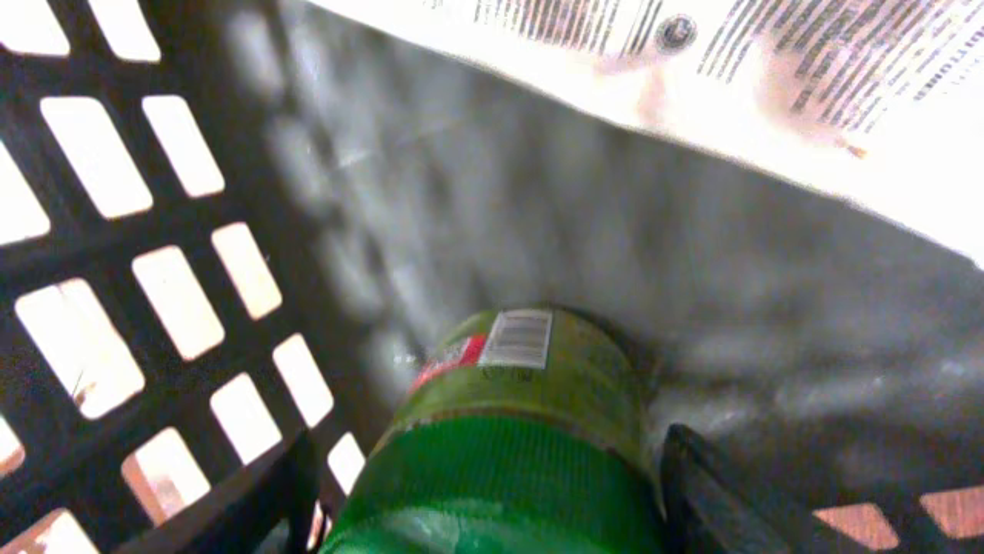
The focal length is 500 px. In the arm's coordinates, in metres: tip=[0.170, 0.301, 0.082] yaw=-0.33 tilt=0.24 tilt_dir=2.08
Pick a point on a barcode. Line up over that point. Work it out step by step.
Barcode: pixel (517, 345)
Where the gripper would land: (489, 455)
Offset right in the picture: about 0.002 m
Offset up in the picture: about 0.012 m
Picture right, in the arm's axes = (cos(yaw), sin(yaw)) = (cos(-0.33), sin(-0.33)) = (0.946, -0.324)
Picture up, in the arm's axes = (-sin(yaw), cos(yaw)) = (0.324, 0.946)
Move = offset right * picture right + offset up * picture up = 0.002 * (0.946, -0.324) + 0.012 * (0.324, 0.946) = (0.006, 0.011) m
Target = tip + move = (0.170, 0.301) + (0.006, 0.011) = (0.176, 0.312) m
Distance to move = sqrt(0.006^2 + 0.011^2) = 0.013 m
Lined up already (within 0.02 m)? 0.013 < 0.02, so yes
